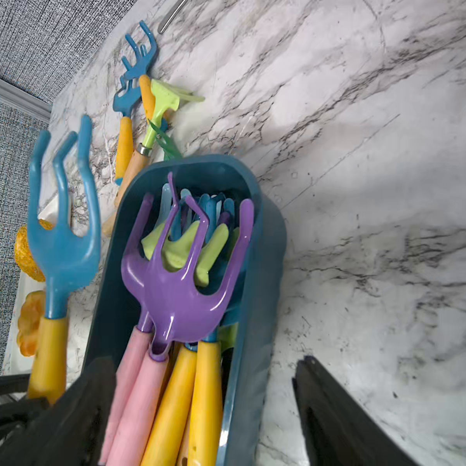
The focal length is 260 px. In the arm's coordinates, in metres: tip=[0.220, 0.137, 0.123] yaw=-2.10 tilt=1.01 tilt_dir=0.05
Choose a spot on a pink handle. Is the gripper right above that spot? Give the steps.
Pink handle: at (132, 435)
Spot straight below the gripper: (317, 349)
Error right in the image ~ -0.109 m
Error up in the image ~ -0.055 m
Image right, in the arm's axes = (cos(yaw), sin(yaw)) = (cos(-2.10), sin(-2.10)) = (-0.505, -0.863)
Image up, in the arm's axes = (-sin(yaw), cos(yaw)) = (0.863, -0.505)
Move = error right * image right + error up * image up = -0.109 * (-0.505, -0.863) + (-0.055) * (0.863, -0.505) = (0.008, 0.122) m
Goal = tip + move = (0.220, 0.137) + (0.008, 0.122) = (0.228, 0.259) m
Length of the move = sqrt(0.008**2 + 0.122**2) = 0.122 m
Lined up (within 0.02 m)? 0.122 >= 0.02, so no
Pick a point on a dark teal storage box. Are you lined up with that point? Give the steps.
Dark teal storage box: at (207, 173)
Spot straight below the gripper: (317, 349)
Error right in the image ~ -0.051 m
Error up in the image ~ 0.121 m
Image right, in the arm's axes = (cos(yaw), sin(yaw)) = (cos(-2.10), sin(-2.10)) = (-0.505, -0.863)
Image up, in the arm's axes = (-sin(yaw), cos(yaw)) = (0.863, -0.505)
Move = error right * image right + error up * image up = -0.051 * (-0.505, -0.863) + 0.121 * (0.863, -0.505) = (0.130, -0.017) m
Goal = tip + move = (0.220, 0.137) + (0.130, -0.017) = (0.350, 0.120) m
Length of the move = sqrt(0.130**2 + (-0.017)**2) = 0.131 m
Lined up (within 0.02 m)? 0.131 >= 0.02, so no
